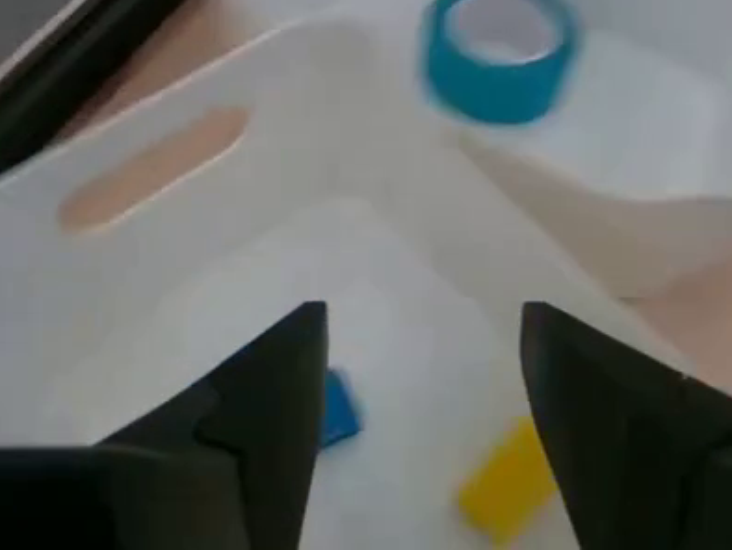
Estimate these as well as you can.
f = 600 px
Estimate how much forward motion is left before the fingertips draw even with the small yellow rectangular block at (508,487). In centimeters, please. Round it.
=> 3 cm.
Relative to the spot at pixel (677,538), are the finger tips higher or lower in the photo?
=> Higher.
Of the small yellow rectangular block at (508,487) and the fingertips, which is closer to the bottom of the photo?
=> The small yellow rectangular block at (508,487).
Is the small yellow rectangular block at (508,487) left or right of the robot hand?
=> Right.
